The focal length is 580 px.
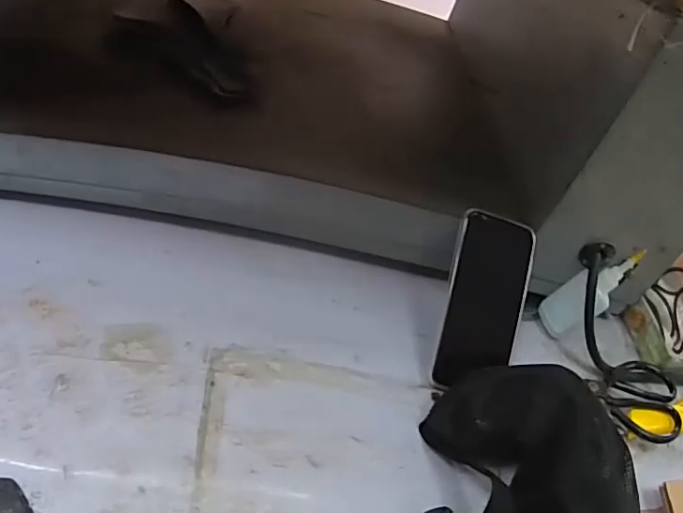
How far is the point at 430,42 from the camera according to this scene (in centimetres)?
81.1

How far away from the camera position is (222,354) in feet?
1.50

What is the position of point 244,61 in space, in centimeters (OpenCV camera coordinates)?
(-9.7, -21.0, 58.5)

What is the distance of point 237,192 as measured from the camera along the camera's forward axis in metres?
0.51

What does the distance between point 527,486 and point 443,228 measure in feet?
0.83

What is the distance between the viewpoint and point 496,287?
51.5 cm

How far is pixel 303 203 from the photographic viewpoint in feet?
1.71

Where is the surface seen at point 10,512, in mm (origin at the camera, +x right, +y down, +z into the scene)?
(-221, 167, 313)

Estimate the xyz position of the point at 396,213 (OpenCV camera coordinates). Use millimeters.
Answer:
(52, -41, 542)

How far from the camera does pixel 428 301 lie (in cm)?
55.9

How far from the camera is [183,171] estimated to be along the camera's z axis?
0.49 meters

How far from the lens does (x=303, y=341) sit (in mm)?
492

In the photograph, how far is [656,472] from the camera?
20.72 inches
